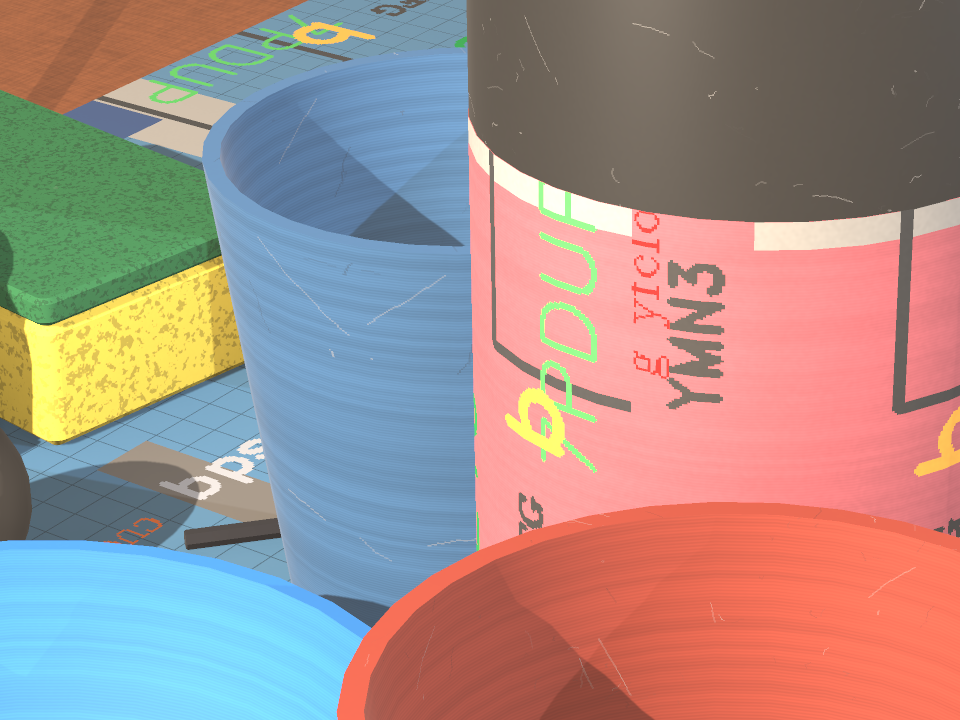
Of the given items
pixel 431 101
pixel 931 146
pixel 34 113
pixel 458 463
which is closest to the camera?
pixel 931 146

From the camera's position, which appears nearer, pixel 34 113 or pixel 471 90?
pixel 471 90

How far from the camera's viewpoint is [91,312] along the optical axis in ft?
2.111

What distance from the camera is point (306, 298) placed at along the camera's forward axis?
1.666 feet

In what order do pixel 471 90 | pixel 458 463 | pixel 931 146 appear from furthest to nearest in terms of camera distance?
pixel 458 463 → pixel 471 90 → pixel 931 146

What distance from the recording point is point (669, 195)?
37.8cm

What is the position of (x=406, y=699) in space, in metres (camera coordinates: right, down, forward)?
(-0.009, 0.039, 0.366)

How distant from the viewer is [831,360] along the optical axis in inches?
15.18

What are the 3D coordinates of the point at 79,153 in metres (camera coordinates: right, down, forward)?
(-0.089, -0.046, 0.701)

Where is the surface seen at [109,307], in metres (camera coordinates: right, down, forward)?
(-0.076, -0.011, 0.646)

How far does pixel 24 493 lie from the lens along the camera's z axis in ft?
1.912

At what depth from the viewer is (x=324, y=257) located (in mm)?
500

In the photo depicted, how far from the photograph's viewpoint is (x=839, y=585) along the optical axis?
386 mm

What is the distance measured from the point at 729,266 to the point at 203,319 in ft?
0.982

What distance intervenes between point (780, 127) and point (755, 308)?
2.4 cm

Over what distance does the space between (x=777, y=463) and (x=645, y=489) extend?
0.017 m

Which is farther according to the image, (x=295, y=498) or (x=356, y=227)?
(x=356, y=227)

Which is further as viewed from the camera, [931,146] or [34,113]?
[34,113]

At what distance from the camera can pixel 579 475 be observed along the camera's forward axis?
40.2 centimetres

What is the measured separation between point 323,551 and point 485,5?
169 millimetres

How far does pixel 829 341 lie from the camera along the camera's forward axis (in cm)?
38.4

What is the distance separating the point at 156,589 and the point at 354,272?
0.061 m

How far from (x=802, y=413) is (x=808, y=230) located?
0.081ft
